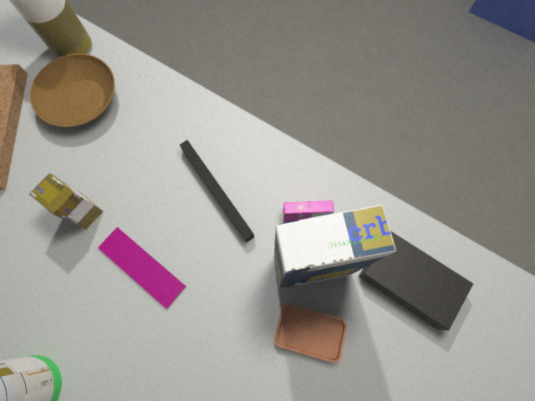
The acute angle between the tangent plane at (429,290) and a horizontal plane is 0 deg.
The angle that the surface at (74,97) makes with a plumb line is 90 deg.
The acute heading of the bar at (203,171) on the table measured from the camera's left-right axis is 55 deg.
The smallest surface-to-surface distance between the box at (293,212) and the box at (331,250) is 3.1 centimeters.
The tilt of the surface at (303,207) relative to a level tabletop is 1 deg.
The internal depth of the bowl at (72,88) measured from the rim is 2.4 centimeters.
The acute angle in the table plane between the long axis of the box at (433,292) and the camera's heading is 54 deg.
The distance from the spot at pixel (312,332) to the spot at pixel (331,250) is 16.8 centimeters.
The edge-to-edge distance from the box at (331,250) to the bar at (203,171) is 3.2 centimeters.
